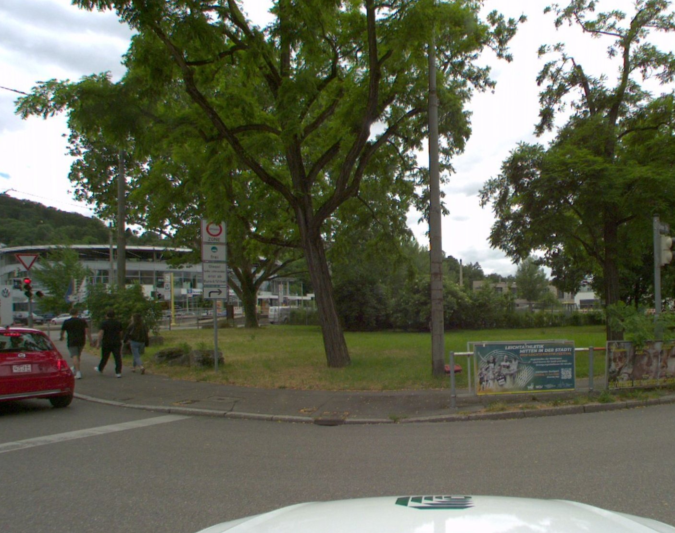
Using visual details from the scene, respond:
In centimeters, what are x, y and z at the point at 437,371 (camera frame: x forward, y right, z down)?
(1013, 227, 233)

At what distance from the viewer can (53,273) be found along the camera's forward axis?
271 ft

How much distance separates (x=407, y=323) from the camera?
1158 inches

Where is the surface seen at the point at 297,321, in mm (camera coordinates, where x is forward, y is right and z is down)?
(44058, -3362, 5105)

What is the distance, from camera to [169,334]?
2854cm

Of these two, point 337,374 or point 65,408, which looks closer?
point 65,408

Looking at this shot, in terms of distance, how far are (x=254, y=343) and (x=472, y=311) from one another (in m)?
16.6

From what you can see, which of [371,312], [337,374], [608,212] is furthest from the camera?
[371,312]

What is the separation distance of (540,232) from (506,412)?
23.7 ft

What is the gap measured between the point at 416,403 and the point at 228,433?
10.6 ft

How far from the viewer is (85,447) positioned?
21.5 feet

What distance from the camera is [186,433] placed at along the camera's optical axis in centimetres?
730

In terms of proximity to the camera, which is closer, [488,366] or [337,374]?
[488,366]

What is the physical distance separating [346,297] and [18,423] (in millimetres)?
25661

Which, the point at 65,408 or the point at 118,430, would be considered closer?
the point at 118,430

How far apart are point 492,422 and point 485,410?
0.35 meters

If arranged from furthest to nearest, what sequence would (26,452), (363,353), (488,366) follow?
(363,353), (488,366), (26,452)

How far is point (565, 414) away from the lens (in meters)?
7.16

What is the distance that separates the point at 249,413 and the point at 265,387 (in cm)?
242

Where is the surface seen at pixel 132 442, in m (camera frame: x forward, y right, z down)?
(6.81, -2.71, 2.40)

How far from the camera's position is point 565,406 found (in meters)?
7.20

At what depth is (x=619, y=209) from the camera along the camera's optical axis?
12468 mm

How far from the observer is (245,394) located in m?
10.1
